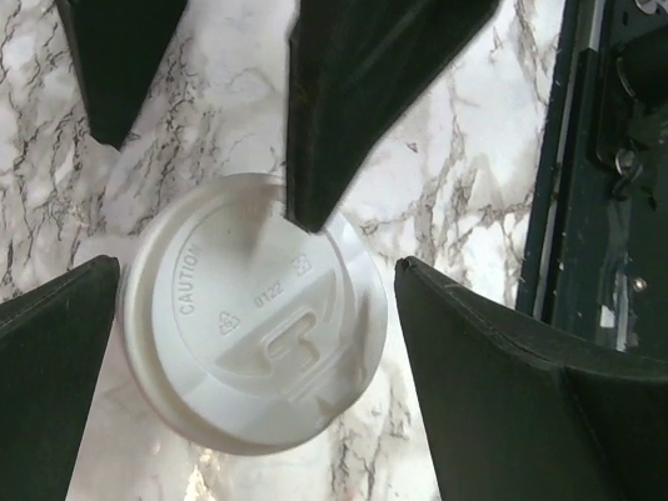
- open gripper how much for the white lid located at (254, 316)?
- 8.2 centimetres.
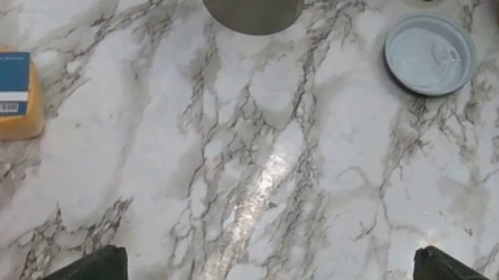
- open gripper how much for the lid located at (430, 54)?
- 9.1 centimetres.
